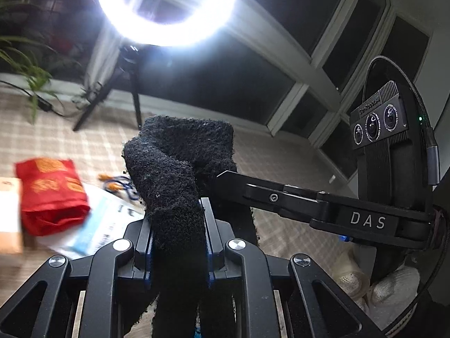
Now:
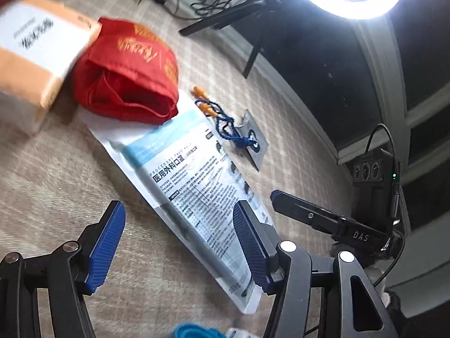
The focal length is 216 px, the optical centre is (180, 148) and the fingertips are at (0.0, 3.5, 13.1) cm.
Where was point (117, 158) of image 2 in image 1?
[71, 255]
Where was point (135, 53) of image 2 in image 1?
[46, 189]
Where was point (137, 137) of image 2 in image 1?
[75, 237]
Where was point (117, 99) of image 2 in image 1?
[52, 224]
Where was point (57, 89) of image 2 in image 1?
[20, 237]
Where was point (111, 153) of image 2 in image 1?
[66, 254]
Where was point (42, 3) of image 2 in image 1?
out of view
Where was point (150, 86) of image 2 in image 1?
[65, 205]
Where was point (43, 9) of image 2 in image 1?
out of view
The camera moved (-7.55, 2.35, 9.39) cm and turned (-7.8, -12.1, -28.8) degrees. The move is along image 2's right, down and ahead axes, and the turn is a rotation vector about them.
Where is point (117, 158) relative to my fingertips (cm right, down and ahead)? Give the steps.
In image 1: (71, 255)
Lens distortion: too large to triangulate
Depth by eye ~ 15.8 cm
Right of the camera = (x - centre x) * depth / focal length = (117 - 180) * 15.8 / 216 = -4.6 cm
Down from the camera = (y - centre y) * depth / focal length = (158 - 148) * 15.8 / 216 = 0.7 cm
Offset = (right, down, depth) - fingertips = (-4.6, 0.7, 15.8) - (0.0, 3.5, 13.1) = (-4.6, -2.8, 2.7) cm
Would closing now pinch that exact spot? no
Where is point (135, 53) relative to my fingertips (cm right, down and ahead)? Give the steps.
In image 1: (46, 189)
Lens distortion: large, but it mostly cancels out here
With the camera's turn undone = (46, 189) rotated by (7.8, 12.1, 28.8) degrees = (105, 106)
Disparity in y = 106 - 53 = 53 px
Pixels from centre = 106 - 148 = -42 px
Depth = (focal length * move down - pixels from centre * move ahead) / disparity = (216 * 2.35 - (-42) * 9.39) / 53 = (507.6 - (-394.38)) / 53 = 901.98 / 53 = 17.0 cm
Right of the camera ~ -3.8 cm
Down from the camera ~ -8.2 cm
Offset = (right, down, depth) - fingertips = (-3.8, -8.2, 17.0) - (0.0, 3.5, 13.1) = (-3.8, -11.7, 3.9) cm
Would closing now pinch that exact spot? no
